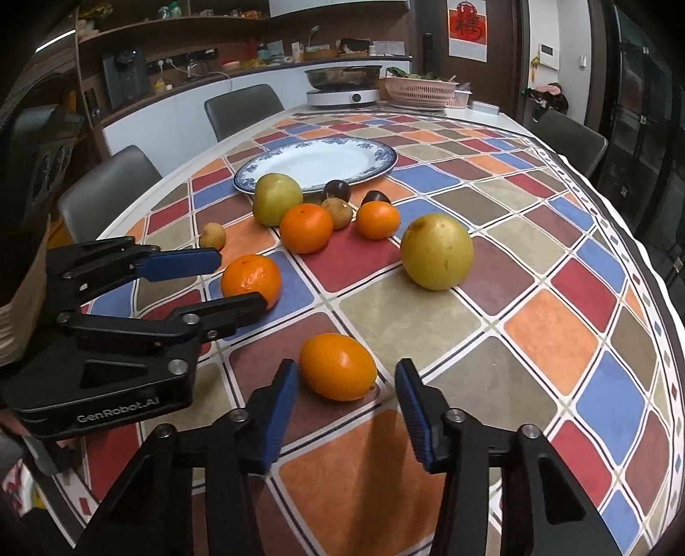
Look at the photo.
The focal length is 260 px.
(1) pixel [498, 269] further from lens than pixel [382, 199]
Solution: No
(2) Camera distance of pixel [348, 226]?
Solution: 22.5 centimeters
(3) What depth would a depth sensor at the camera report for pixel [220, 324]?
Solution: 11.0 centimeters
(4) So how far away from us is pixel [406, 283] in this picture?
Solution: 17.7 centimeters
(5) Distance between pixel [382, 199] and pixel [220, 324] please
Solution: 16.7 centimeters
(6) Compared with pixel [307, 288], is pixel [218, 169] closer to the camera?
Solution: No
(7) how far pixel [406, 283] from pixel [307, 288]
Solution: 6.7 centimeters
